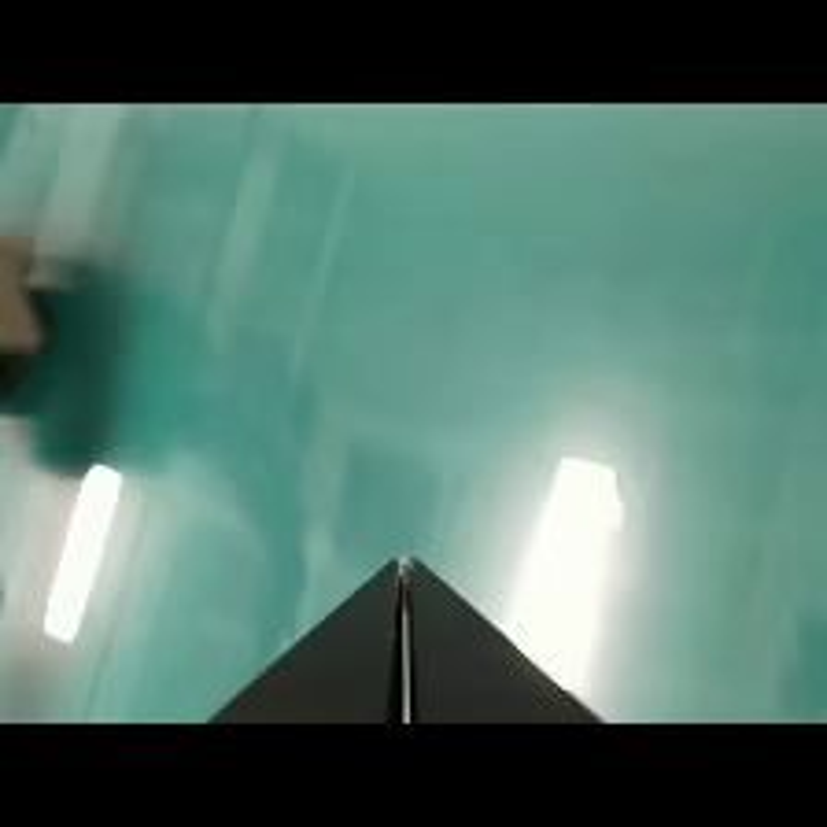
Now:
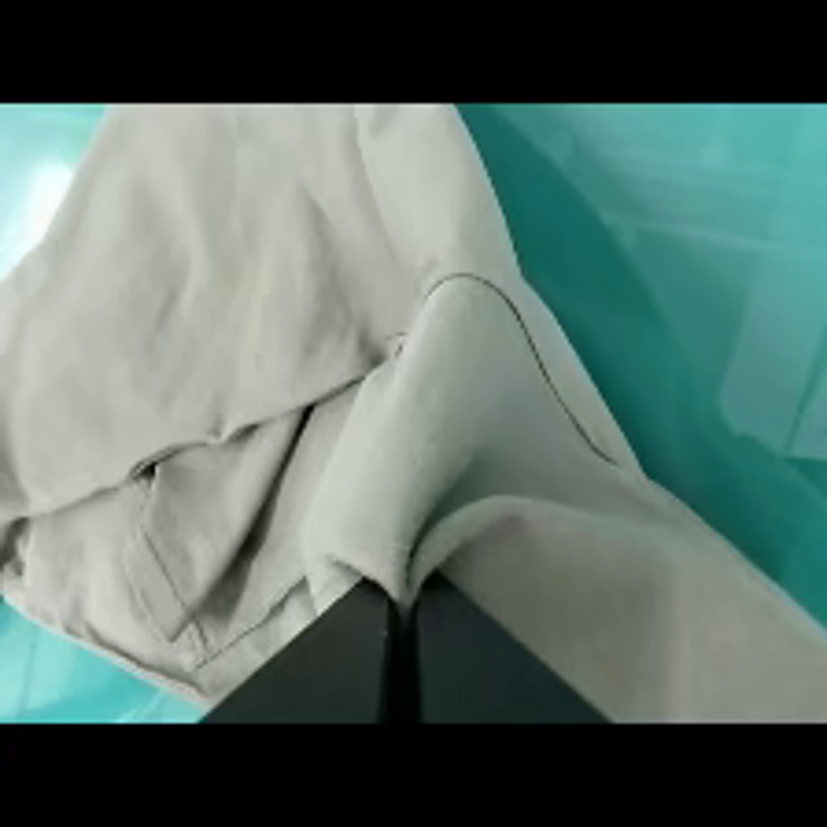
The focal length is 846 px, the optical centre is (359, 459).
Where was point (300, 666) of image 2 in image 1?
on the gripper
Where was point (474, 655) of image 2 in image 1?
on the gripper
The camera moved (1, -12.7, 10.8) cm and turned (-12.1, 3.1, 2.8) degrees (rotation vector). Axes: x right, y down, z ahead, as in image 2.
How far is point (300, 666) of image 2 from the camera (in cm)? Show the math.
Same point in image 1: it moves with the camera, so can't triangulate
Depth by eye: about 11.9 cm
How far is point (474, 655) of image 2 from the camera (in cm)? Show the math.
Same point in image 1: it moves with the camera, so can't triangulate
Depth by eye: about 12.3 cm
